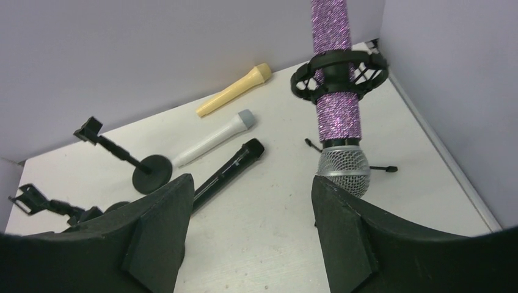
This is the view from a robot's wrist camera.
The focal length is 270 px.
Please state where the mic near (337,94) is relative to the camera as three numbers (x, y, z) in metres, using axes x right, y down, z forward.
(0.076, -0.049, 0.251)
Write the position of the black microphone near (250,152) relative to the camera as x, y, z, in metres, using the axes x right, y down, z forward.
(-0.014, 0.014, 0.598)
